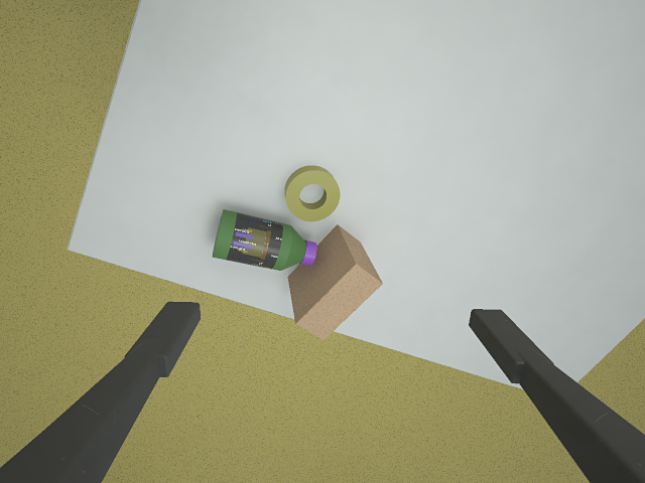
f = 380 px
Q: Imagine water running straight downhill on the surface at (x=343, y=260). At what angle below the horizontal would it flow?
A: about 90°
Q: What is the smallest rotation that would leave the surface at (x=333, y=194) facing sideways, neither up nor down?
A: about 90°
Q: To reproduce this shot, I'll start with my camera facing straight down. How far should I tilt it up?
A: about 30°
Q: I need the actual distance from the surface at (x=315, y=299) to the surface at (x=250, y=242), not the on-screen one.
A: about 0.097 m
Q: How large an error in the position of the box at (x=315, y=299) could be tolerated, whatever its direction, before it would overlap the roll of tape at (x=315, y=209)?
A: about 0.026 m
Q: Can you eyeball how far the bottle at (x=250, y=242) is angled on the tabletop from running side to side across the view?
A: about 20°
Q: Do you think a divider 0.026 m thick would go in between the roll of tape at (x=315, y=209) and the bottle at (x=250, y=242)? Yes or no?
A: no
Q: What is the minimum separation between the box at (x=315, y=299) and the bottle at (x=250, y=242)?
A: about 0.005 m
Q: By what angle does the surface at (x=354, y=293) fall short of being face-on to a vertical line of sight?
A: about 0°
